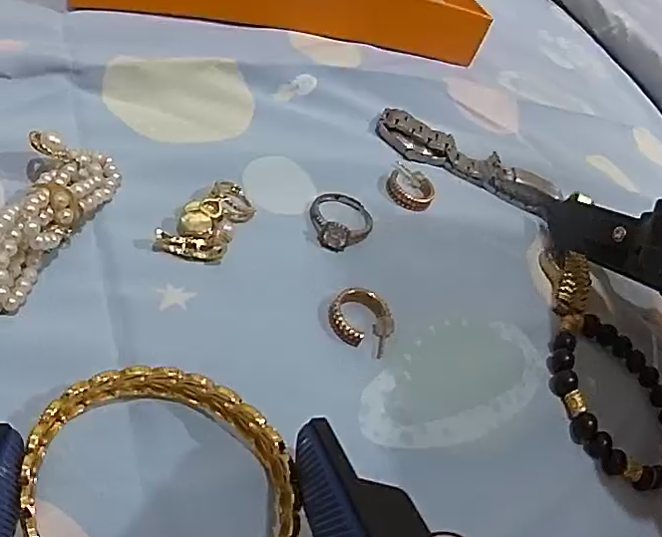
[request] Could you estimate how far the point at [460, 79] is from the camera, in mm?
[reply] Somewhere near 302mm.
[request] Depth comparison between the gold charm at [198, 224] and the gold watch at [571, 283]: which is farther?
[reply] The farther one is the gold watch.
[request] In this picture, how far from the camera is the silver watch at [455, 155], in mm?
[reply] Estimated at 245mm.
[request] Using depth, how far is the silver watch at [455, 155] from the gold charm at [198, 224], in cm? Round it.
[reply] That's roughly 12cm.
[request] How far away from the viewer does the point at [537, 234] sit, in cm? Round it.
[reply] Somewhere near 24cm.
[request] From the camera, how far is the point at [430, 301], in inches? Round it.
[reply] It's about 8in away.
